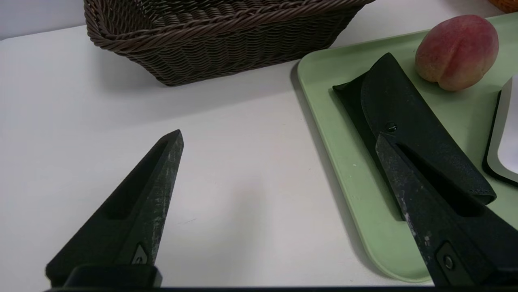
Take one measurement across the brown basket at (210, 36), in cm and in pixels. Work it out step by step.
Physical span ~ 26.5 cm
Edges: (93, 43), (332, 43)
Apparent span = 332 - 93 = 239 px
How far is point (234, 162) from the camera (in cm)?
27.7
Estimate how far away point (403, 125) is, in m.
0.247
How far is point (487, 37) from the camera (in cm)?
25.3
